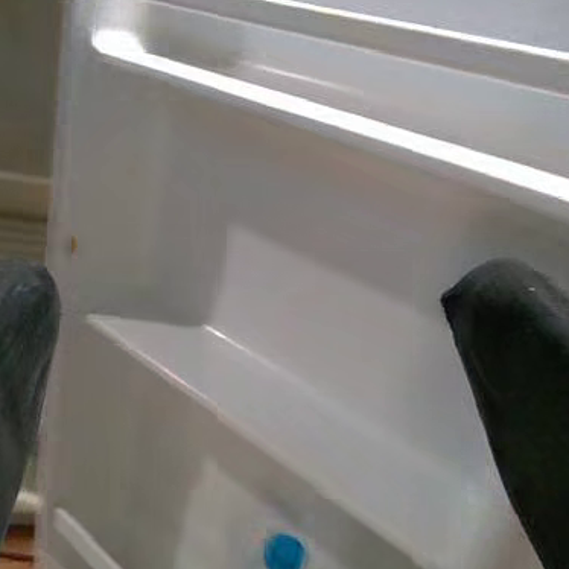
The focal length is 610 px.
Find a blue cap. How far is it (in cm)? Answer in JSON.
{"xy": [283, 548], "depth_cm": 45.7}
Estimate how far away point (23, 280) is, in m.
0.087
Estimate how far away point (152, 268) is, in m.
0.522
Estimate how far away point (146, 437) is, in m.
0.572
